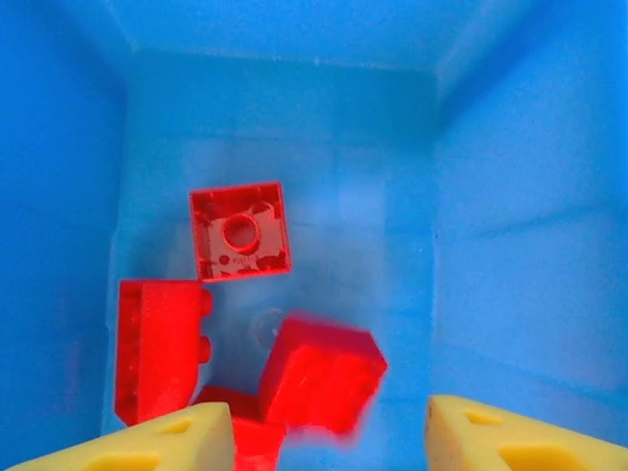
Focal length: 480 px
<question>Give the depth of the spot at pixel (312, 98) relative to the camera.
[A] 89.7 centimetres
[B] 53.9 centimetres
[C] 19.4 centimetres
[D] 32.3 centimetres</question>
<answer>C</answer>
<question>Tell me the distance between the camera and the spot at pixel (263, 434).
[A] 7.1 centimetres
[B] 14.9 centimetres</question>
<answer>B</answer>
<question>Estimate how far from the lens the spot at pixel (239, 164) is.
[A] 19.0 centimetres
[B] 91.9 centimetres
[C] 54.3 centimetres
[D] 32.1 centimetres</question>
<answer>A</answer>
<question>Distance of the spot at pixel (331, 388) from the lens?
[A] 28.3 centimetres
[B] 13.8 centimetres
[C] 6.7 centimetres</question>
<answer>B</answer>
<question>Along the viewing direction, how far away is the spot at pixel (109, 384)?
[A] 8.5 centimetres
[B] 17.6 centimetres</question>
<answer>B</answer>
<question>Let me know the depth of the spot at pixel (470, 406).
[A] 12.8 centimetres
[B] 8.3 centimetres</question>
<answer>B</answer>
<question>Give an estimate of the distance between the spot at pixel (470, 406) and the spot at pixel (263, 434).
[A] 23.3 centimetres
[B] 8.5 centimetres
[C] 14.1 centimetres</question>
<answer>B</answer>
<question>distance from camera to the spot at pixel (604, 281)?
[A] 9.4 centimetres
[B] 20.3 centimetres</question>
<answer>A</answer>
